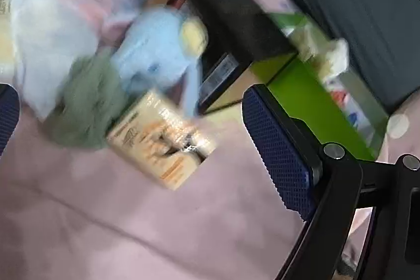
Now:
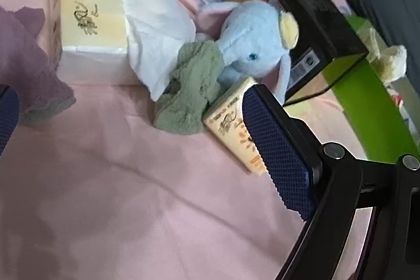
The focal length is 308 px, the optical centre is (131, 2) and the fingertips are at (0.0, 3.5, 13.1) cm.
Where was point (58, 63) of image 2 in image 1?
out of view
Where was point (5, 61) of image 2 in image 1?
out of view
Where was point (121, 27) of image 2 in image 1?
[8, 48]
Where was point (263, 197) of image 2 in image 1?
[180, 213]
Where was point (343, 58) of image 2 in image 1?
[269, 60]
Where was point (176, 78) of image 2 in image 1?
[64, 96]
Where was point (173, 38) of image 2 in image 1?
[64, 55]
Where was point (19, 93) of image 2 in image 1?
out of view
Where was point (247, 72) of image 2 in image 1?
[152, 84]
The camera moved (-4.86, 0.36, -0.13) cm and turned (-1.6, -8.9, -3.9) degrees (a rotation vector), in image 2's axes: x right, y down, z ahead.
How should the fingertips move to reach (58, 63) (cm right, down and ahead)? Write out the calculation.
Same point in image 1: out of view, so can't triangulate
Depth: about 20.4 cm
Right of the camera: about -5.0 cm
Down from the camera: about 4.2 cm
From the fingertips = (right, down, depth) - fingertips = (-5.0, 4.2, 20.4) - (0.0, 3.5, 13.1) = (-5.0, 0.7, 7.3) cm
Between the fingers? no
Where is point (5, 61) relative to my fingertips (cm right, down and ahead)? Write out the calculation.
Same point in image 1: out of view, so can't triangulate
Depth: about 17.8 cm
Right of the camera: about -7.8 cm
Down from the camera: about 3.7 cm
From the fingertips = (right, down, depth) - fingertips = (-7.8, 3.7, 17.8) - (0.0, 3.5, 13.1) = (-7.8, 0.2, 4.7) cm
Between the fingers? no
